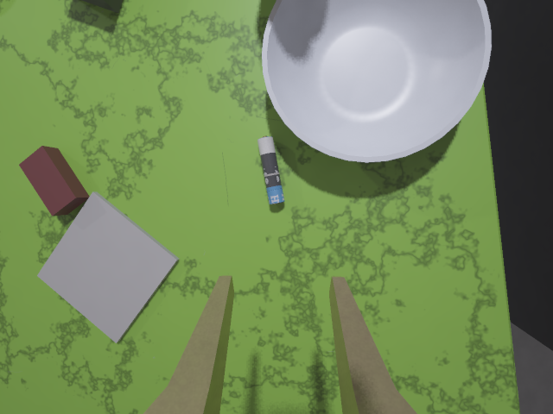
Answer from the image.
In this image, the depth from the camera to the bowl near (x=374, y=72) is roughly 19.9 centimeters.
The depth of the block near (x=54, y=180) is 22.2 centimeters.
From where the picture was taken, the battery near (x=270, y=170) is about 20.5 centimeters away.
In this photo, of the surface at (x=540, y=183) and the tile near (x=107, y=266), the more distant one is the surface at (x=540, y=183).
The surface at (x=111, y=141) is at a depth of 23.0 centimeters.
